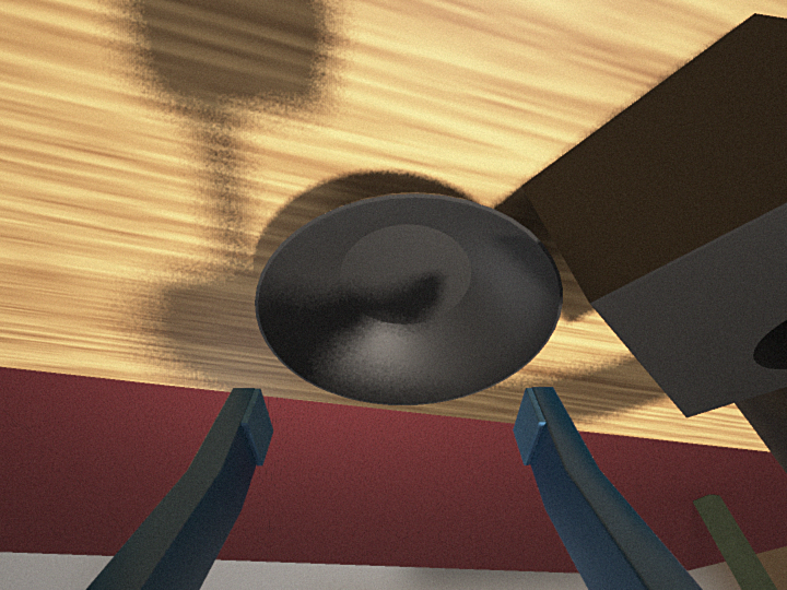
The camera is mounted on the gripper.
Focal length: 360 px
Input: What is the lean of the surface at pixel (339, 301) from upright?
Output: 52 deg
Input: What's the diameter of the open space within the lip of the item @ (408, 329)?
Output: 144 mm
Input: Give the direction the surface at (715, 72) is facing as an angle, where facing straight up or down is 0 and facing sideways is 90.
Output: 90 deg
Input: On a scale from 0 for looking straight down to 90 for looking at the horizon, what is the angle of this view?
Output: 43 deg
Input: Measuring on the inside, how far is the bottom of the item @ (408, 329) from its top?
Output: 37 mm
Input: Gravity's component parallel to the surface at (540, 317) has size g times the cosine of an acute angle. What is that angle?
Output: 34 deg
